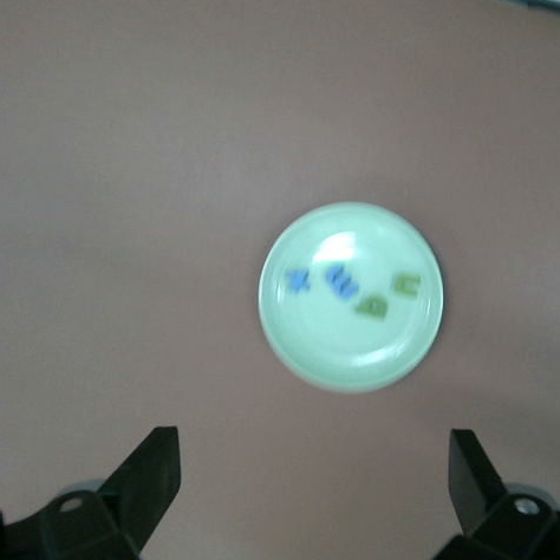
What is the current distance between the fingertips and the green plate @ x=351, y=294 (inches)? 13.8
